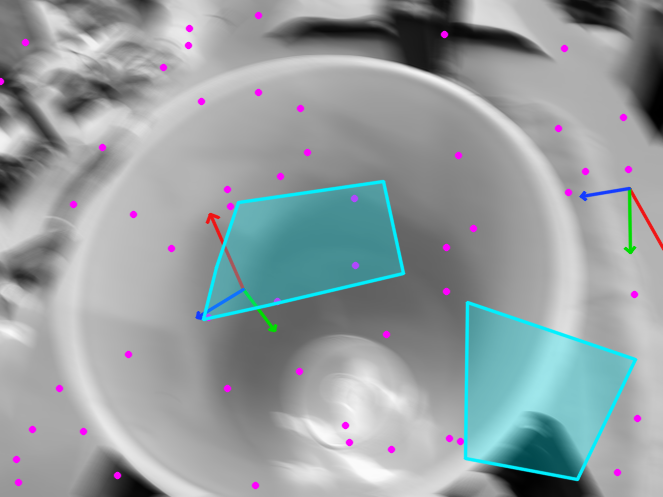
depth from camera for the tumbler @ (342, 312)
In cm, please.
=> 16.8 centimetres
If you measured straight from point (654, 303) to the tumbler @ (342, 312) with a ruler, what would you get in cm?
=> 23.2 centimetres
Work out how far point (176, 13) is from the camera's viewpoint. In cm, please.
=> 64.0 centimetres
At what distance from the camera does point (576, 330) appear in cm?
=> 19.0 centimetres
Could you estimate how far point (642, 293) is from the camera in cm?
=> 20.8 centimetres
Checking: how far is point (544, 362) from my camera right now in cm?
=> 6.2 centimetres
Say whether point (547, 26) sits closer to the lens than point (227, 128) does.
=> no
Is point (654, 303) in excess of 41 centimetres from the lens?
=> no
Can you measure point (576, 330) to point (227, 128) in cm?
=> 21.3 centimetres
